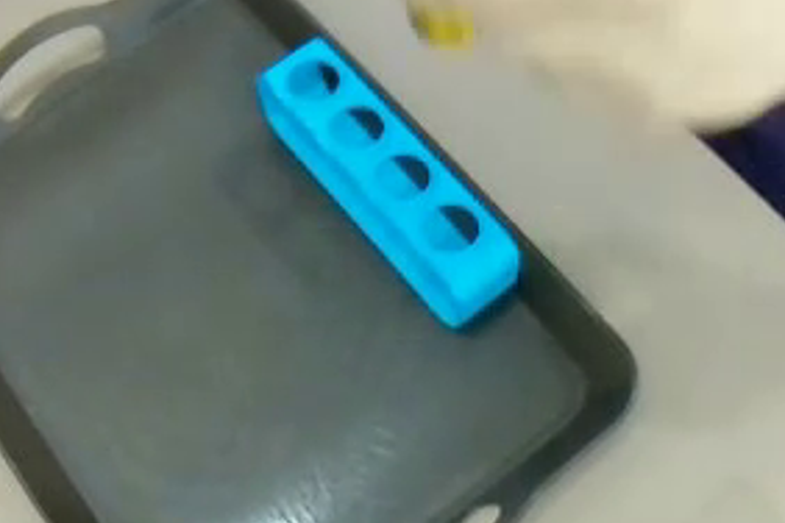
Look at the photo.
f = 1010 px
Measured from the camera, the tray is 53.7 centimetres away.
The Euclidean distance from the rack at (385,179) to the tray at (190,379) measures 15.0 centimetres.
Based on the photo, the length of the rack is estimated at 17.8 centimetres.
